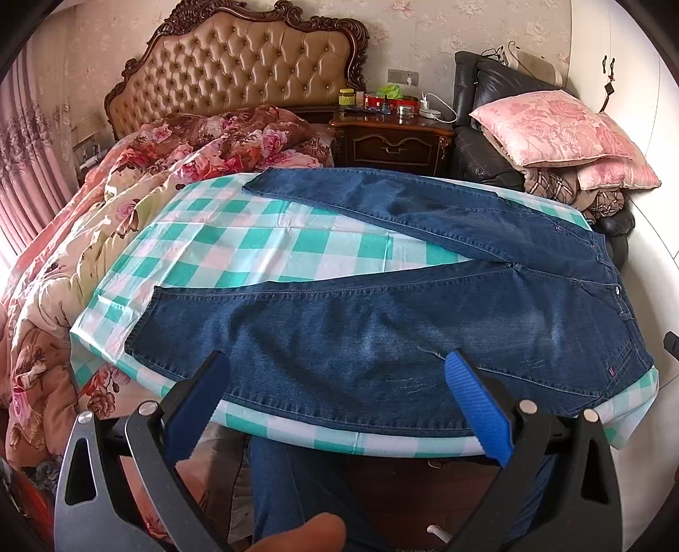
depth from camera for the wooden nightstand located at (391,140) It's about 105.8 centimetres away.
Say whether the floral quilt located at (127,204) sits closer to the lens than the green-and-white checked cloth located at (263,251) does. Nope
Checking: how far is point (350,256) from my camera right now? Looks like 42.9 centimetres.
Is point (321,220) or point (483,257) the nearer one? Point (483,257) is closer.
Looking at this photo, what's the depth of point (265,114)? Depth: 111.3 centimetres.
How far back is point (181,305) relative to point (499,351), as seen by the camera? by 8.5 centimetres
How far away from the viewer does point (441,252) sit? Close to 42.1 centimetres.
